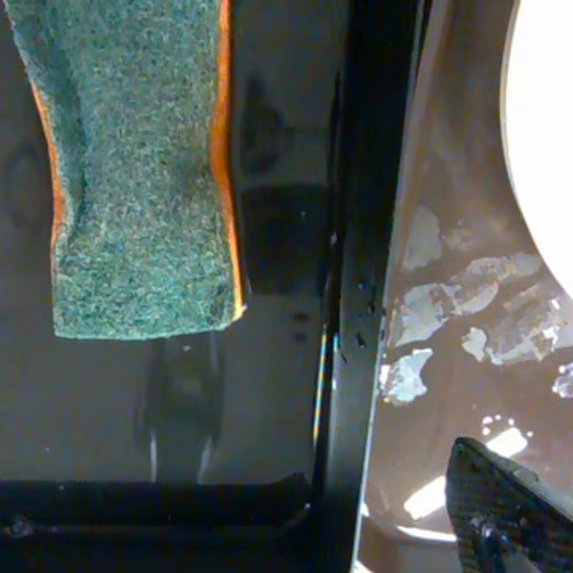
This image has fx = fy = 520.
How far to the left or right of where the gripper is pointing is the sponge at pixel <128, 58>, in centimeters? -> left by 2.1 centimeters
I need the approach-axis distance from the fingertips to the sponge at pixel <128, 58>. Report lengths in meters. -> 0.066 meters
